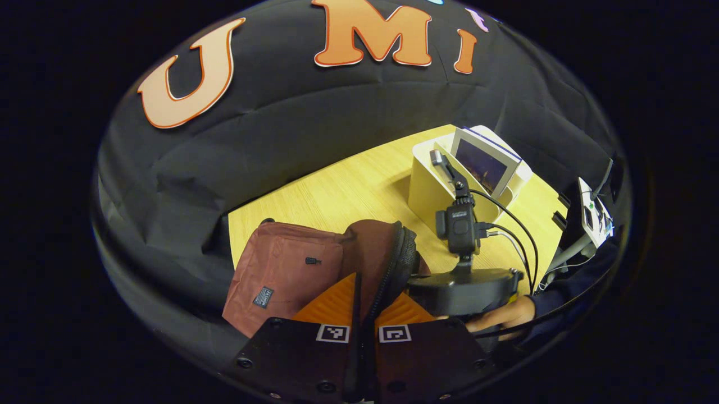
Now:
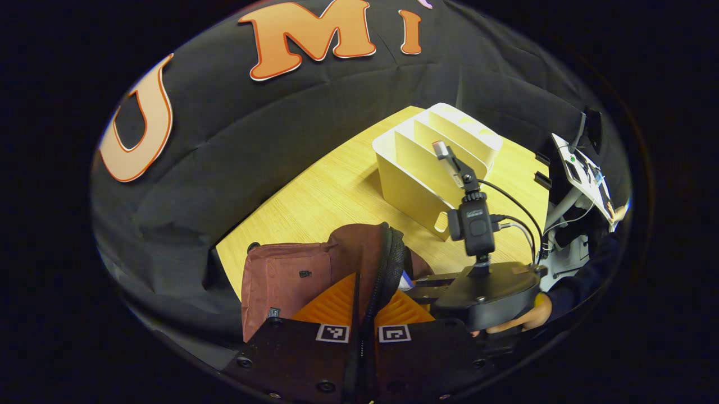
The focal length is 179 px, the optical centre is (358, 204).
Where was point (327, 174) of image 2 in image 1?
[358, 170]
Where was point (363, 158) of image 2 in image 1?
[395, 163]
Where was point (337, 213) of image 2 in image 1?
[360, 208]
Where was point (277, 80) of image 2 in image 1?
[337, 70]
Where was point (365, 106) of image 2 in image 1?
[409, 114]
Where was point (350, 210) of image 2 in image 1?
[373, 208]
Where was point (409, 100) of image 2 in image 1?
[450, 118]
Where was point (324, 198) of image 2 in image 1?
[350, 192]
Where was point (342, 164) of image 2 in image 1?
[375, 164]
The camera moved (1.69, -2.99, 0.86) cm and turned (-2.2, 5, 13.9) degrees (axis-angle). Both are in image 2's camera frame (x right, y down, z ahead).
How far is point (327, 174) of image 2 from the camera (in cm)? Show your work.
Same point in image 1: (358, 170)
Lens distortion: small
Corrected for the turn = (358, 170) rotated by (2.2, -5, -13.9) degrees = (333, 166)
Shift in y = 166 - 174 = -8 px, too small to triangulate
Depth by eye ≈ 56.7 cm
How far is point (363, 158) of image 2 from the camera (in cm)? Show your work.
Same point in image 1: (395, 163)
Lens distortion: too large to triangulate
Depth by eye ≈ 59.3 cm
